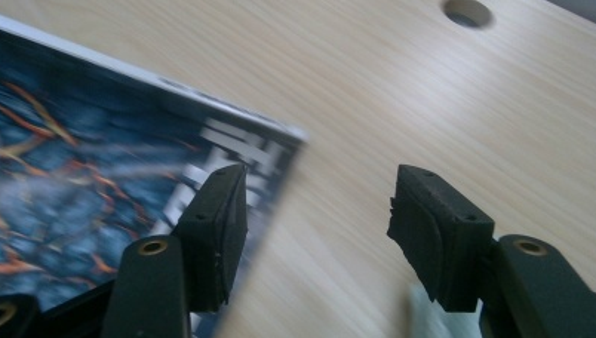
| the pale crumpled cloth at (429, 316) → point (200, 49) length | 24 centimeters |
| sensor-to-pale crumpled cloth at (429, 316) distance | 17 centimeters |
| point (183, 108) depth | 18 centimeters |
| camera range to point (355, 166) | 21 centimeters |
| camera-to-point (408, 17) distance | 29 centimeters |
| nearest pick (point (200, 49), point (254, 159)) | Point (254, 159) |
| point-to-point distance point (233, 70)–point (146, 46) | 7 centimeters |
